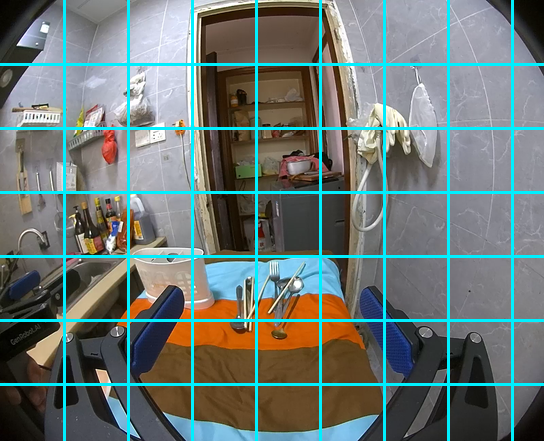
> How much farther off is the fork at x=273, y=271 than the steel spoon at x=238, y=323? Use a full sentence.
The front-to-back separation from the steel spoon at x=238, y=323 back to the fork at x=273, y=271 is 176 mm.
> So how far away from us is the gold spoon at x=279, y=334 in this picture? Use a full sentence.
The distance from the camera to the gold spoon at x=279, y=334 is 346 mm.
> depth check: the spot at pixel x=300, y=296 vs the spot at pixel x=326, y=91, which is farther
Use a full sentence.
Between the spot at pixel x=300, y=296 and the spot at pixel x=326, y=91, the greater distance from the camera belongs to the spot at pixel x=326, y=91.
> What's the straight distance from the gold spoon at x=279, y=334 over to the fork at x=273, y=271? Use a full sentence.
The gold spoon at x=279, y=334 and the fork at x=273, y=271 sit about 221 mm from each other.
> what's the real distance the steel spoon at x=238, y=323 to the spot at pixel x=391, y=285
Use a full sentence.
The direct distance between the steel spoon at x=238, y=323 and the spot at pixel x=391, y=285 works out to 785 mm.
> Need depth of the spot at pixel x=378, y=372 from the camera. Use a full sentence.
Seen from the camera, the spot at pixel x=378, y=372 lies at a depth of 732 mm.
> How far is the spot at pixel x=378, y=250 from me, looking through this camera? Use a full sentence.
The distance from the camera to the spot at pixel x=378, y=250 is 960 mm.
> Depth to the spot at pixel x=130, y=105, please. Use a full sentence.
Looking through the camera, the spot at pixel x=130, y=105 is about 659 mm away.
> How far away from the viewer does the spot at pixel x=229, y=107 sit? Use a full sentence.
Relative to the camera, the spot at pixel x=229, y=107 sits at a depth of 1869 mm.
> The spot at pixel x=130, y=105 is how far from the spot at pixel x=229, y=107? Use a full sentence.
The Euclidean distance from the spot at pixel x=229, y=107 to the spot at pixel x=130, y=105 measures 1405 mm.
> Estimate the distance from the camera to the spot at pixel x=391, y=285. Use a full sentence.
Along the camera's viewing axis, the spot at pixel x=391, y=285 is 836 mm out.
